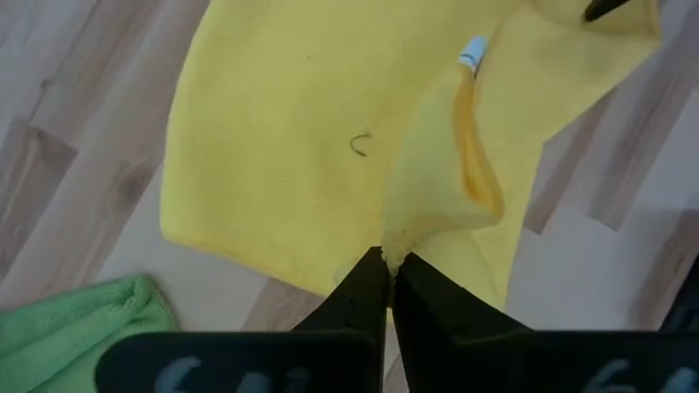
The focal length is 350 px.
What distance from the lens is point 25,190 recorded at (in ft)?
0.66

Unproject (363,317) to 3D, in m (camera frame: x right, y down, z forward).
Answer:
(0.002, 0.021, 0.063)

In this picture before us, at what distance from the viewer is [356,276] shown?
0.08 metres

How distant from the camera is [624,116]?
0.22 m

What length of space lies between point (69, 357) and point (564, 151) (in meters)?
0.31

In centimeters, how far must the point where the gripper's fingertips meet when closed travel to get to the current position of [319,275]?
10.4

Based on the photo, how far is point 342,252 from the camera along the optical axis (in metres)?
0.21

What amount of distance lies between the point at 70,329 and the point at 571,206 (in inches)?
11.87

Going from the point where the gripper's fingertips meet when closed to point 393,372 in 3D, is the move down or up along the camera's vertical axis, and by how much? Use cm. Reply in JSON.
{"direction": "down", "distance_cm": 8.6}

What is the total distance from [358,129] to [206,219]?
0.10 m

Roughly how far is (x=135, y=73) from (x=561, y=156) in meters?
0.26

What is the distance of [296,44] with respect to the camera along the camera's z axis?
20.3 centimetres

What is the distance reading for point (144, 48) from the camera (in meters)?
0.20

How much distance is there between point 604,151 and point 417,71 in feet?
0.42

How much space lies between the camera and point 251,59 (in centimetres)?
20.1

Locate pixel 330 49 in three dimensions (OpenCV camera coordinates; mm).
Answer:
(-13, -87, 205)

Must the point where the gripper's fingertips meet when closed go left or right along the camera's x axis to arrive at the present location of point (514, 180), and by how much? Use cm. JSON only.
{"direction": "right", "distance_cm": 8.4}

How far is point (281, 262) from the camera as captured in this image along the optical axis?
0.671 ft

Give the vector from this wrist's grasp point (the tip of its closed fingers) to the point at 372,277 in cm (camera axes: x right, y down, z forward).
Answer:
(-0.5, -0.1, -2.9)

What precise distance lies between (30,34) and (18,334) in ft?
0.56

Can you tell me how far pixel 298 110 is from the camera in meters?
0.20

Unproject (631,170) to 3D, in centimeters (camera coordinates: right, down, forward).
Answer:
(17.7, -1.8, 22.1)
